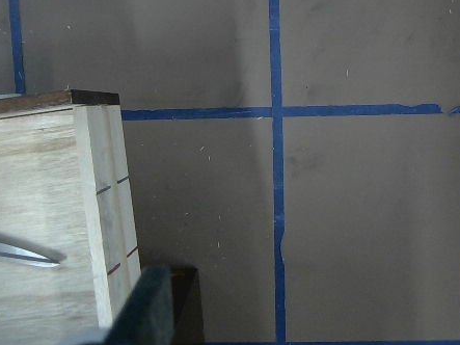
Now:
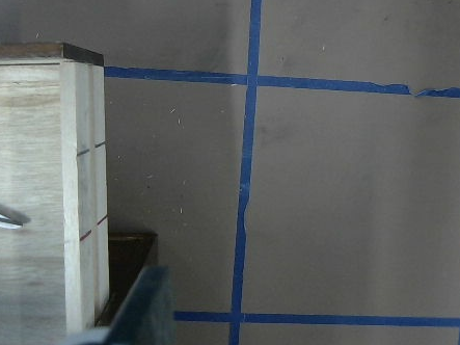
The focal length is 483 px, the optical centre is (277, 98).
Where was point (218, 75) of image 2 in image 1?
[243, 109]
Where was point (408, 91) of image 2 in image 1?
[439, 110]
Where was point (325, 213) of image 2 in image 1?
[363, 239]
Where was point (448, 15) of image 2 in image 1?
out of view
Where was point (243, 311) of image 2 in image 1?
[288, 340]
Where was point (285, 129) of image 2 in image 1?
[314, 158]
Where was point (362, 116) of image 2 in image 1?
[393, 139]
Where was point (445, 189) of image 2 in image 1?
out of view
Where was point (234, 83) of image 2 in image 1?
[259, 116]
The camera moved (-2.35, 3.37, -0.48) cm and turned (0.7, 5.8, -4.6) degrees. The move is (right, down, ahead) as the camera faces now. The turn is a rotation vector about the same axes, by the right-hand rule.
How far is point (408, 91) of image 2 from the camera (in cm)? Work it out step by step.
Same point in image 1: (439, 110)
Lens distortion: small
With the camera's turn undone = (439, 110) rotated by (-0.7, -5.8, 4.6) degrees = (385, 126)
Disparity in y = 126 - 91 = 35 px
Pixels from centre = 126 - 98 = 28 px
Depth = (focal length * move down - pixels from centre * move ahead) / disparity = (483 * 3.37 - 28 * (-0.48)) / 35 = (1627.71 - (-13.44)) / 35 = 1641.15 / 35 = 46.9 cm
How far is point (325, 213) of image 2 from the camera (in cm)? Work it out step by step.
Same point in image 1: (363, 239)
Lens distortion: small
With the camera's turn undone = (363, 239) rotated by (-0.7, -5.8, 4.6) degrees = (302, 248)
Disparity in y = 248 - 213 = 35 px
Pixels from centre = 248 - 98 = 150 px
Depth = (focal length * move down - pixels from centre * move ahead) / disparity = (483 * 3.37 - 150 * (-0.48)) / 35 = (1627.71 - (-72)) / 35 = 1699.71 / 35 = 48.6 cm
